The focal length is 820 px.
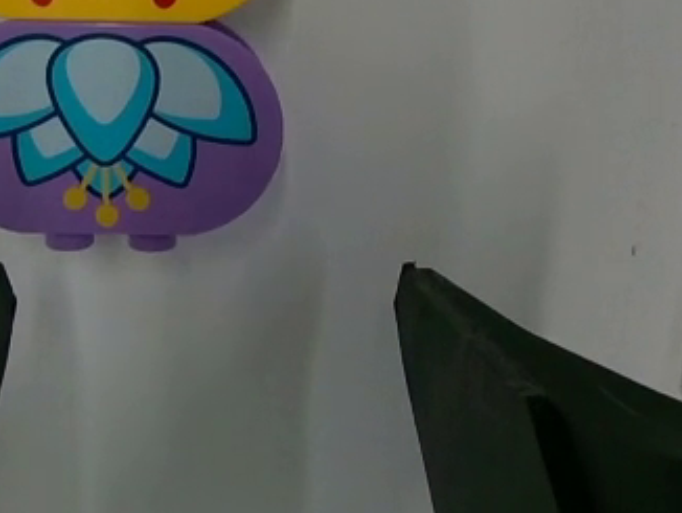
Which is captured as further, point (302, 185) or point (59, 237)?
point (302, 185)

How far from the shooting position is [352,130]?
6.98 inches

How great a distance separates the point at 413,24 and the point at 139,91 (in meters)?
0.06

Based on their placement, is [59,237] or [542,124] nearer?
[59,237]

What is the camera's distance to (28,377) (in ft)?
0.61

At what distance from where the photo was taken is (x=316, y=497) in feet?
0.68

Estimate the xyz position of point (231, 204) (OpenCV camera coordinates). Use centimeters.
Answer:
(-2.0, -1.0, 15.0)

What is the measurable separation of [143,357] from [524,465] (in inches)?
4.56

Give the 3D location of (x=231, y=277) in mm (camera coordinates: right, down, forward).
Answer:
(-25, 5, 185)

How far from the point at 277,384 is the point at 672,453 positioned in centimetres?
13.3

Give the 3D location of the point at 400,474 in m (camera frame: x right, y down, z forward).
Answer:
(0.014, 0.053, 0.208)

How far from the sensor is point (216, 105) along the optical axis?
14.3cm

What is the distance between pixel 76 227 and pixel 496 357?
0.273ft

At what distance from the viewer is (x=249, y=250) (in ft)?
0.60

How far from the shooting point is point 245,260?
0.603 ft

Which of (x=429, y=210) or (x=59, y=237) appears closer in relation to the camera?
(x=59, y=237)

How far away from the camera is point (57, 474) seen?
0.640ft

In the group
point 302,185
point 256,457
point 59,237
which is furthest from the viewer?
point 256,457

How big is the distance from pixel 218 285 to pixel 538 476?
0.357ft

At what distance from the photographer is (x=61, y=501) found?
19.8 centimetres

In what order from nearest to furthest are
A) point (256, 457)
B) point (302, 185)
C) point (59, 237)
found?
point (59, 237)
point (302, 185)
point (256, 457)

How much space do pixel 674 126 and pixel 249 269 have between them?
9.9 cm

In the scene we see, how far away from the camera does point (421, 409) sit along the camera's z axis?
5.48 inches
